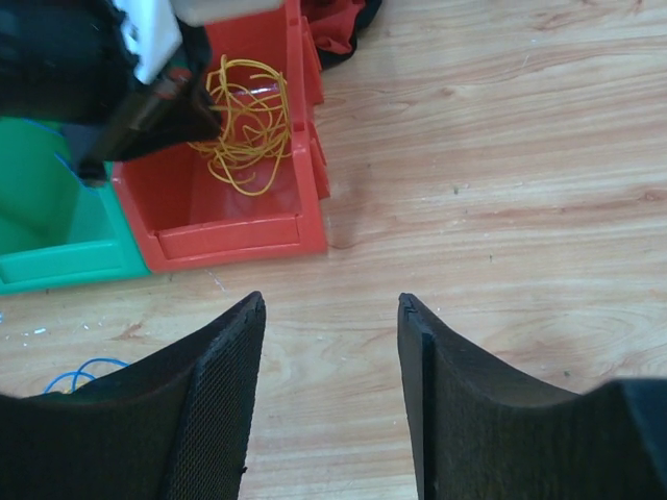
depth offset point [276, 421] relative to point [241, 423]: 16.2 centimetres
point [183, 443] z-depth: 7.5 centimetres
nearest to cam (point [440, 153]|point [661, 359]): point [661, 359]
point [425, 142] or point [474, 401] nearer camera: point [474, 401]
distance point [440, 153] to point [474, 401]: 28.4 centimetres
